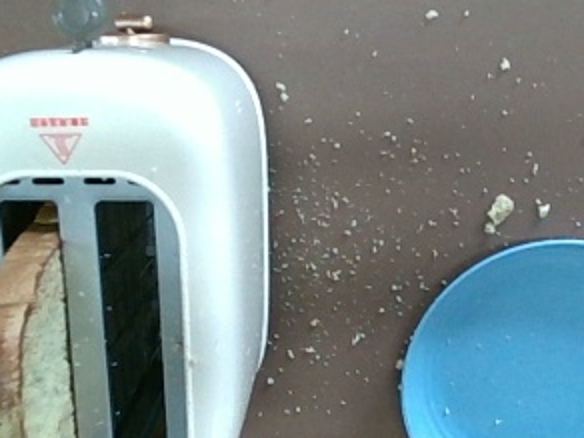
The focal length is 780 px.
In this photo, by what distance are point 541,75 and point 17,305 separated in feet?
1.084

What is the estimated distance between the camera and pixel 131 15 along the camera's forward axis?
468mm

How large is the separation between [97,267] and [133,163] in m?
0.050

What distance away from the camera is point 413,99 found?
47.3 cm

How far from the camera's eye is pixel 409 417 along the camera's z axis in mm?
496

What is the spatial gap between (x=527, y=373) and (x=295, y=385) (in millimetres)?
155

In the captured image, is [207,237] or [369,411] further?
[369,411]

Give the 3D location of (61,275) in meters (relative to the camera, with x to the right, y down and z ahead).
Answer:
(-0.098, 0.024, 0.338)

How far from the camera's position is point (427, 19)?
0.461 m

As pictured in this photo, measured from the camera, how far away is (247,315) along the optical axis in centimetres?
38.7

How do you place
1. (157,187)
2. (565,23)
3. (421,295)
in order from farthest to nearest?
1. (421,295)
2. (565,23)
3. (157,187)

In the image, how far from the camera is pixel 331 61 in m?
0.470

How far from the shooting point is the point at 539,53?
46.3 cm

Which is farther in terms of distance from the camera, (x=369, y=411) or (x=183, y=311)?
(x=369, y=411)

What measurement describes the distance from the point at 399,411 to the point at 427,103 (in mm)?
208

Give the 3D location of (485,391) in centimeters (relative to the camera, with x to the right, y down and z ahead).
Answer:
(13.0, 11.5, 51.2)

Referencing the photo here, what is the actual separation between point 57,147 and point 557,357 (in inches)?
13.72

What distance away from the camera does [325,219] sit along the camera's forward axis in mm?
493

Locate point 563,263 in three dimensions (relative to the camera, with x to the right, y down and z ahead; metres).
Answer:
(0.171, 0.028, 0.479)

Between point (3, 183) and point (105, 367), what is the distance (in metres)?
0.091

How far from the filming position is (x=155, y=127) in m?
0.320

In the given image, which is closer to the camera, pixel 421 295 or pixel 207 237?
pixel 207 237

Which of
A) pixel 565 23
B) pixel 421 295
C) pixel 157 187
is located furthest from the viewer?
pixel 421 295
